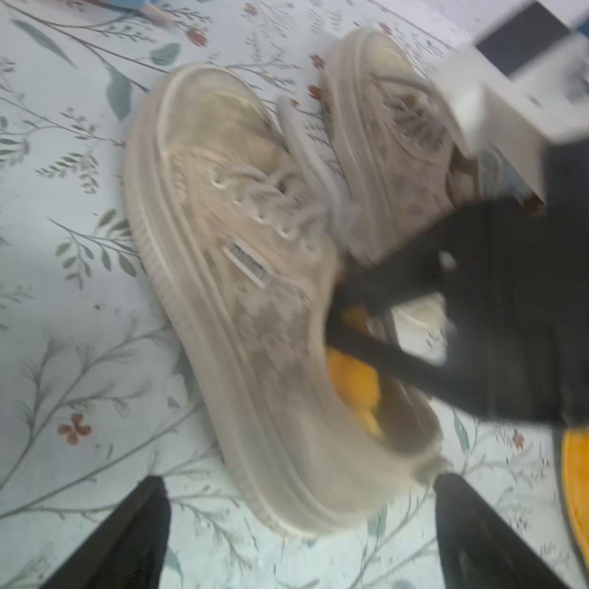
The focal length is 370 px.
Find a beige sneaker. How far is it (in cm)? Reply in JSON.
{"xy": [227, 214], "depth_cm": 18.1}
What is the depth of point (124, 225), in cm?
20.6
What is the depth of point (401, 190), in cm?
26.1
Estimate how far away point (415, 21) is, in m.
0.48
